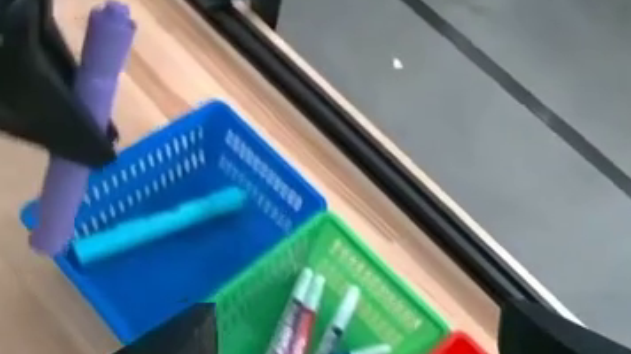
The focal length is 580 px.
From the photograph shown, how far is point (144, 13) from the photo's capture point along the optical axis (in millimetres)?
521

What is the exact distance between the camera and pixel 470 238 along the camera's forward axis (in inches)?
17.20

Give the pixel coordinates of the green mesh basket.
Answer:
(399, 323)

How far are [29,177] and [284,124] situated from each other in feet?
0.65

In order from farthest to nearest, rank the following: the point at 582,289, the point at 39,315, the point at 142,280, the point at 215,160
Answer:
the point at 582,289 > the point at 215,160 > the point at 142,280 > the point at 39,315

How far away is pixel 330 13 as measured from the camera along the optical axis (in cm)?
191.7

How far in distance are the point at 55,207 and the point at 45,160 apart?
0.578ft

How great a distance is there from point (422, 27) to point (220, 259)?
5.653 feet

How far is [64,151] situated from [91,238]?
14.5 centimetres

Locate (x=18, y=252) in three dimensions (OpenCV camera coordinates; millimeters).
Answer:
(-194, 49, 370)

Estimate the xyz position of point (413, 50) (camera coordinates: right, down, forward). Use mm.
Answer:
(315, -403, 1898)

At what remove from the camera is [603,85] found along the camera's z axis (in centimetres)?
200.4

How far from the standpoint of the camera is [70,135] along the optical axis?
232 millimetres

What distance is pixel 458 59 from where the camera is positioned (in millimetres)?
1921

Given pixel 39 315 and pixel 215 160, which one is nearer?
pixel 39 315

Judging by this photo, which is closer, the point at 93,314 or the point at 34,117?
the point at 34,117

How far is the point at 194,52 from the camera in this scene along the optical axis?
50.7cm

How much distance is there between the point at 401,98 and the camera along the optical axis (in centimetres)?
176.1
